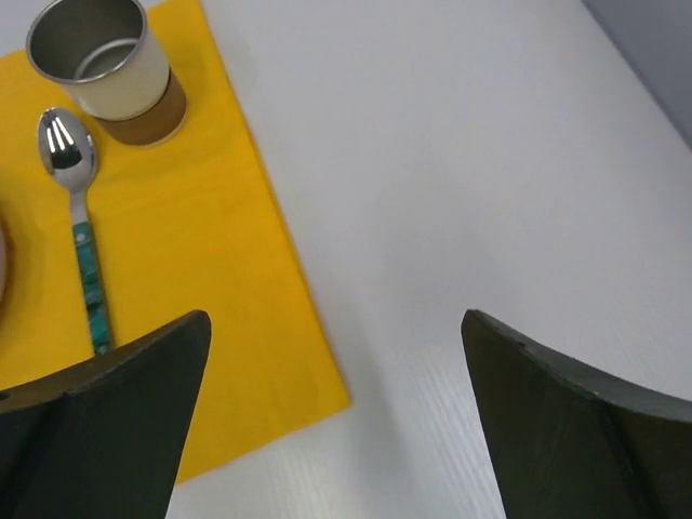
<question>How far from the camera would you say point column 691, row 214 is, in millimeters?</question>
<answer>About 294 millimeters.</answer>
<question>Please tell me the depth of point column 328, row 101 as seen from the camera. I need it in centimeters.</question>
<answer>About 34 centimeters.</answer>
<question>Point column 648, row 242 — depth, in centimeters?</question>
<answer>About 29 centimeters.</answer>
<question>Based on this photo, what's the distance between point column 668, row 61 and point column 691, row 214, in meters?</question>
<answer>About 0.13 meters.</answer>
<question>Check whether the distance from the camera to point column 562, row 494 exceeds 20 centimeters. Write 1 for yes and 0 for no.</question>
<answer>0</answer>
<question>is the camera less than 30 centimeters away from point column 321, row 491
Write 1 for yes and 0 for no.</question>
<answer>1</answer>
